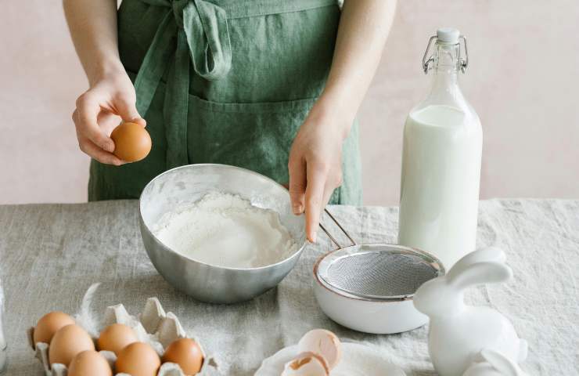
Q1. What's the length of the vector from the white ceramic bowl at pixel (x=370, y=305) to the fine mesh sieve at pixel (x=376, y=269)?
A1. around 0.07 metres

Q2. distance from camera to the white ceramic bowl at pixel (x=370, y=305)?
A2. around 1.34 metres

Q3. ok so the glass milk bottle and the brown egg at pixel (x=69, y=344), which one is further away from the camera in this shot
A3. the glass milk bottle

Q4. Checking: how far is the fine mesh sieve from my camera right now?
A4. around 1.40 metres

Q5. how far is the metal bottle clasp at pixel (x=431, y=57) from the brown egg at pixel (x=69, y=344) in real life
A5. around 0.56 metres

